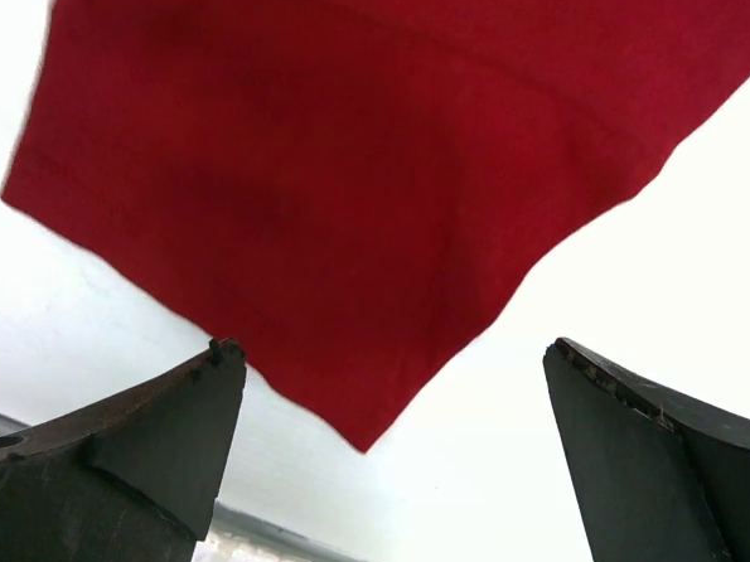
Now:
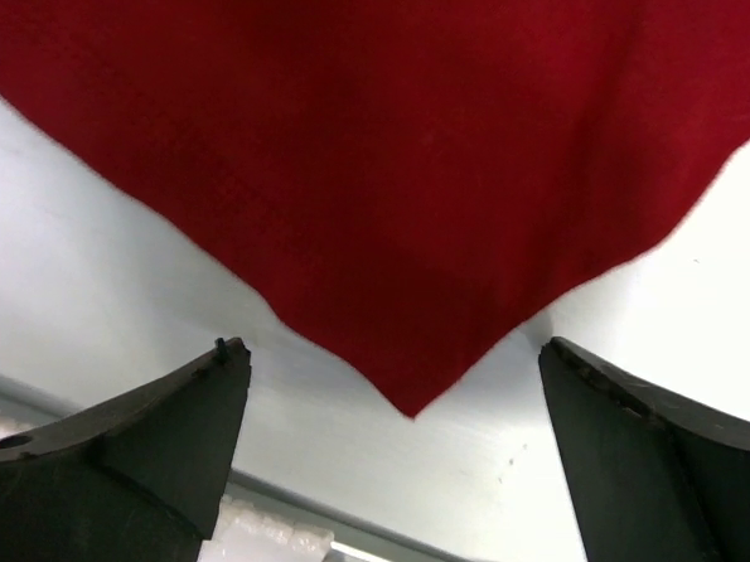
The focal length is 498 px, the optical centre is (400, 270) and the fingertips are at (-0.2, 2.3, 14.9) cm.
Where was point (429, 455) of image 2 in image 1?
[378, 485]
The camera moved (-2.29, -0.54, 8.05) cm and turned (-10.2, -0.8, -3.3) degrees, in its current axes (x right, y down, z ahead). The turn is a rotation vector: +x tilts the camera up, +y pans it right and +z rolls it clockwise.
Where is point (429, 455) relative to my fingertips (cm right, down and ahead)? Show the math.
Same point in image 1: (378, 485)
Lens distortion: small
With the camera's turn undone = (378, 485) rotated by (10.2, 0.8, 3.3) degrees = (377, 385)
Disparity in y = 385 - 455 = -70 px
Pixels from centre = 385 - 270 = 115 px
Depth = (focal length * move down - pixels from centre * move ahead) / disparity = (498 * (-0.54) - 115 * 8.05) / (-70) = (-268.92 - 925.75) / (-70) = -1194.67 / (-70) = 17.1 cm
Right of the camera = (x - centre x) * depth / focal length = (429 - 400) * 17.1 / 498 = 1.0 cm
Down from the camera = (y - centre y) * depth / focal length = (455 - 270) * 17.1 / 498 = 6.4 cm
Offset = (right, down, depth) - fingertips = (1.0, 6.4, 17.1) - (-0.2, 2.3, 14.9) = (1.2, 4.1, 2.2) cm
If I closed now, would that point be between the fingertips? no
